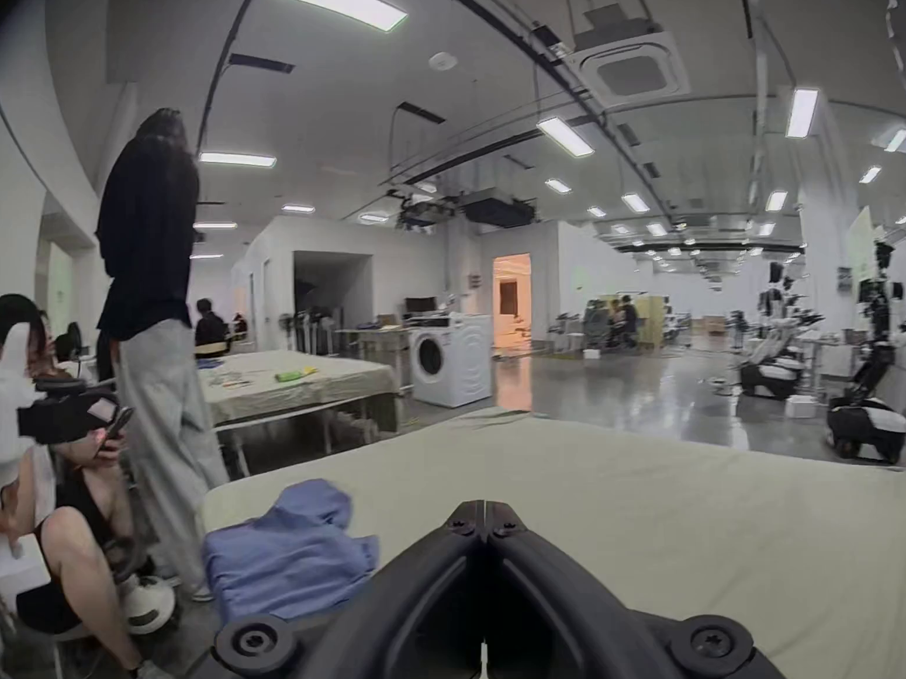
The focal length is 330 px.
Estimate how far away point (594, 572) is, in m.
0.44
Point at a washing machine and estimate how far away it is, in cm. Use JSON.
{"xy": [451, 357], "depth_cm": 293.1}
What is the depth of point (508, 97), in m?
4.99
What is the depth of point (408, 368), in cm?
358.4
